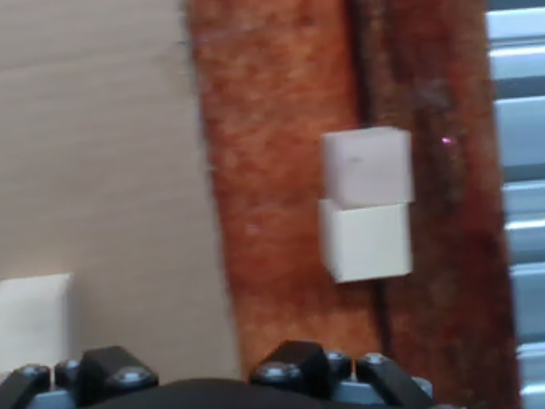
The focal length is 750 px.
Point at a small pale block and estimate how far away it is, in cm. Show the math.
Pixel: (365, 234)
Edge pixels: (322, 241), (408, 236)
Size in the image = √((408 - 322)² + (241 - 236)²) = 86 px
Real size ≈ 3.7 cm
Depth = focal length · real size / size in the image = 750 · 3.7 / 86 = 32.3 cm
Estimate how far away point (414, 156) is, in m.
0.341
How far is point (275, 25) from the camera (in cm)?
33.2
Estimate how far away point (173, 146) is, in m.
0.329
